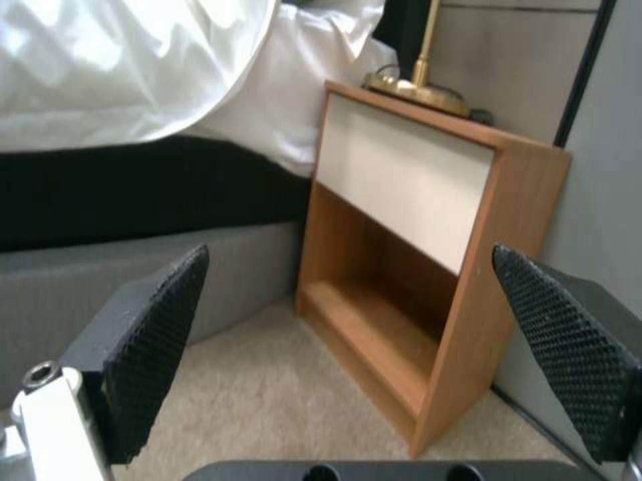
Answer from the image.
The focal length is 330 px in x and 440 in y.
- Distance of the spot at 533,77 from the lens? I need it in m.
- 0.650 meters
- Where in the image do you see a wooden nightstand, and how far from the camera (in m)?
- 414,268, 0.914 meters
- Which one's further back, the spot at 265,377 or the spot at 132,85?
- the spot at 265,377
